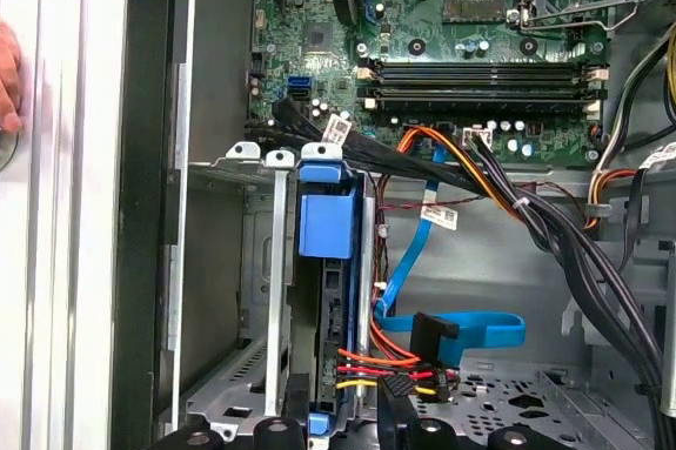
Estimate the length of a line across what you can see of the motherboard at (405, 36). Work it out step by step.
True span ~ 24.4 cm
Opposite edges: (254, 27), (607, 50)
Span in pixels = sqrt((607 - 254)**2 + (50 - 27)**2) = 354 px
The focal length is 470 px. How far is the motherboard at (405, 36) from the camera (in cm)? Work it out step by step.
Depth = focal length * true span / span in pixels = 470 * 24.4 / 354 = 32.4 cm
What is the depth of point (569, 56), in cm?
31.2
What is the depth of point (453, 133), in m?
0.314
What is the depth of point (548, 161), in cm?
31.5
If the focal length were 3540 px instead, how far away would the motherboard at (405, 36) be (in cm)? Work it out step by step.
Depth = focal length * true span / span in pixels = 3540 * 24.4 / 354 = 244.0 cm
